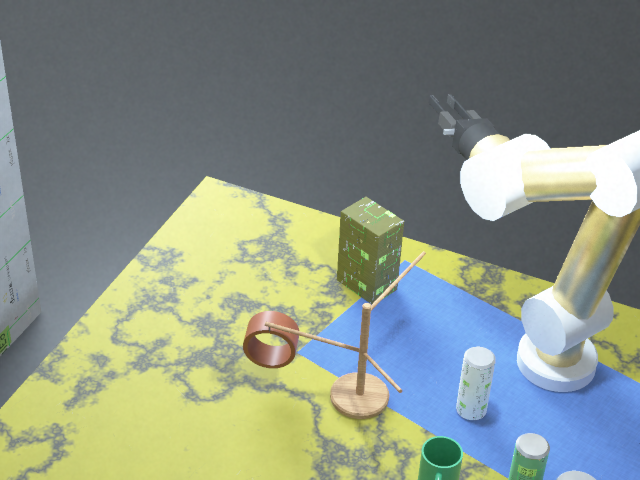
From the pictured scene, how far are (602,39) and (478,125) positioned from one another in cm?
249.3

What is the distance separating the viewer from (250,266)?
94.95 inches

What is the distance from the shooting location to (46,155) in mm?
3743

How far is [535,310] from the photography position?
6.971 ft

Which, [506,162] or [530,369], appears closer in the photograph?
[506,162]

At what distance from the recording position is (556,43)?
4.36 metres

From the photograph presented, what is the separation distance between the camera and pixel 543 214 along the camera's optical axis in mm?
3605

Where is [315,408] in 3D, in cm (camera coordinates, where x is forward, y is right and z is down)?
(213.1, -0.8, 29.2)

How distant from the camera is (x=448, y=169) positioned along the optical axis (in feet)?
12.34

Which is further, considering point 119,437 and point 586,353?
point 586,353

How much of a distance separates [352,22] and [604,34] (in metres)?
0.91

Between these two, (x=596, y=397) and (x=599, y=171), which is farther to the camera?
(x=596, y=397)

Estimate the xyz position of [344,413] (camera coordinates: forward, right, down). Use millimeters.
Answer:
(2115, 42, 298)

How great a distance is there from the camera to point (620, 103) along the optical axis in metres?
4.08

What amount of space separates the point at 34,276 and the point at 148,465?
3.997 ft

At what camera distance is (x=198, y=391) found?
2.15 metres

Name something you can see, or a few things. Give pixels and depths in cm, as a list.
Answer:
- box [369, 249]: 226.5 cm

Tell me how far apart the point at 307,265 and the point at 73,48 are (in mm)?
2102
